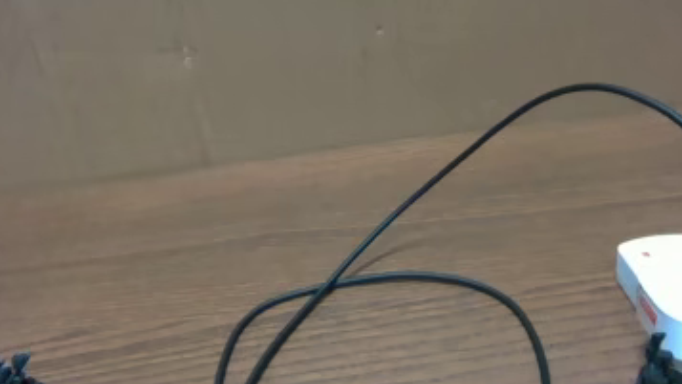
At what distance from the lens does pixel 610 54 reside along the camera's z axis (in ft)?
1.93

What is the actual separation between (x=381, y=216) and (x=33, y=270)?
293 mm

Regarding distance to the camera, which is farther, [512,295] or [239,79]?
[239,79]

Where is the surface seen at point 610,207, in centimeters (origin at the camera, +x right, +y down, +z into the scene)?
(20.2, 1.1, 46.8)

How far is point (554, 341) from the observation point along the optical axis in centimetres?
35.6

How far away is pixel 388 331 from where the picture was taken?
1.261ft

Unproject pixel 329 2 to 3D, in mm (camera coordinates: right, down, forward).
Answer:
(-11, -178, 575)

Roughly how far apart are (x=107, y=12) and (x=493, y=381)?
48.1 centimetres

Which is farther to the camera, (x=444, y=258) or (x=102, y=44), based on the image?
(x=102, y=44)

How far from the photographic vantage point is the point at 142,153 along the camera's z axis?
0.65m

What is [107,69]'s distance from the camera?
2.008 feet

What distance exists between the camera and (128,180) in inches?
25.49

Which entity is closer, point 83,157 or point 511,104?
point 511,104

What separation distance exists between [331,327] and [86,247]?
10.20 inches

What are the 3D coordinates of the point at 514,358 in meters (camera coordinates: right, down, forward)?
(0.096, 0.092, 0.349)

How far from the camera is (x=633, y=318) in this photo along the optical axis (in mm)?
362

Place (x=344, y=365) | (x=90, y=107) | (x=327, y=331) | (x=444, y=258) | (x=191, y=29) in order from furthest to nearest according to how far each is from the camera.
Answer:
(x=90, y=107), (x=191, y=29), (x=444, y=258), (x=327, y=331), (x=344, y=365)

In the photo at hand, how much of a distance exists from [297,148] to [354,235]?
186mm

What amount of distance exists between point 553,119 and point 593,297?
10.83 inches

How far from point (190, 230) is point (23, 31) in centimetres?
27.3

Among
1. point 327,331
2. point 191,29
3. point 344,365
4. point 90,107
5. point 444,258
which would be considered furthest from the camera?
point 90,107

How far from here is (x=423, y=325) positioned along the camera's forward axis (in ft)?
1.26

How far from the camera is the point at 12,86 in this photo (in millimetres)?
623
